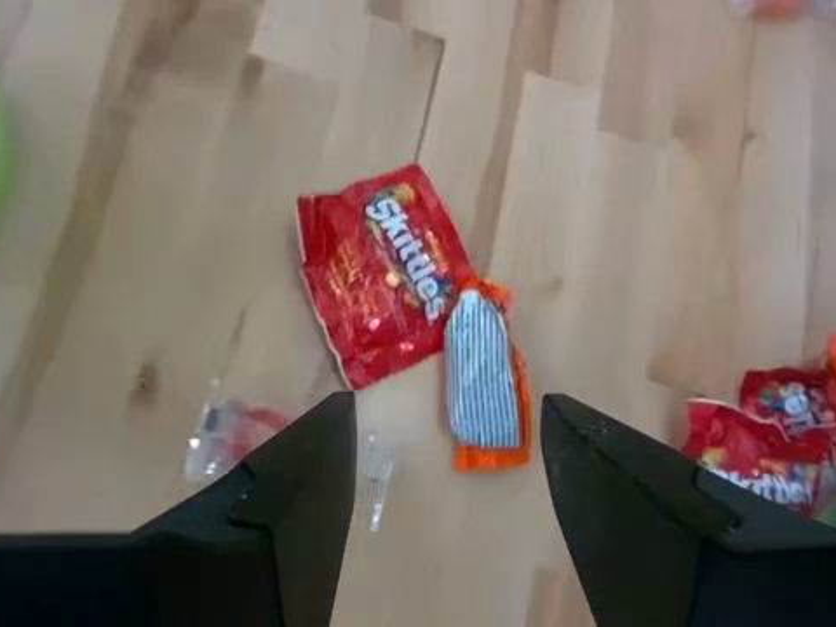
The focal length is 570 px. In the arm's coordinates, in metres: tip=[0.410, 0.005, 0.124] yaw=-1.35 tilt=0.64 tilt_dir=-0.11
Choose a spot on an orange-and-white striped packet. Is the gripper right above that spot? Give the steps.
Orange-and-white striped packet: at (483, 373)
Where the gripper would land: (352, 442)
Gap right in the picture: about 0.050 m
Gap up in the picture: about 0.027 m
Picture right, in the arm's axes = (cos(yaw), sin(yaw)) = (cos(-1.35), sin(-1.35)) = (0.219, -0.976)
Picture up, in the arm's axes = (-sin(yaw), cos(yaw)) = (0.976, 0.219)
Move = gap right * picture right + gap up * picture up = 0.050 * (0.219, -0.976) + 0.027 * (0.976, 0.219) = (0.037, -0.043) m
Target = tip + move = (0.410, 0.005) + (0.037, -0.043) = (0.447, -0.038) m
Length of the move = sqrt(0.037^2 + (-0.043)^2) = 0.057 m
Lined up (within 0.02 m)? 0.057 >= 0.02, so no
